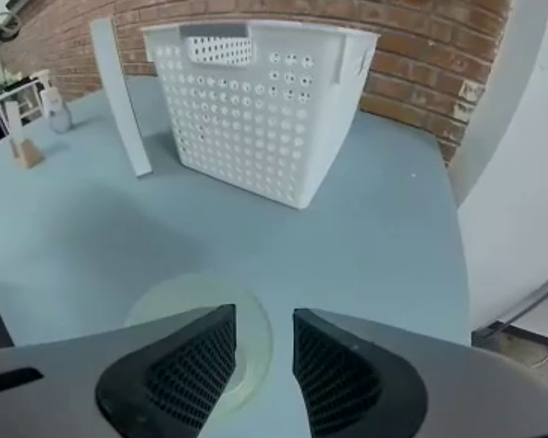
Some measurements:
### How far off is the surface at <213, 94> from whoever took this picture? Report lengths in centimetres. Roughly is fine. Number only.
22

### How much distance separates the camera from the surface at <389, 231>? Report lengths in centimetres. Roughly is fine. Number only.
28

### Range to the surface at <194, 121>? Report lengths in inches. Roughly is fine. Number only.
10

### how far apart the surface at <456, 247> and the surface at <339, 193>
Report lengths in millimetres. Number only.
184

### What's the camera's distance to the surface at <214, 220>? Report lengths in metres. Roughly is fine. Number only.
0.28

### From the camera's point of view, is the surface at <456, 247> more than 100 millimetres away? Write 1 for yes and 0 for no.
1

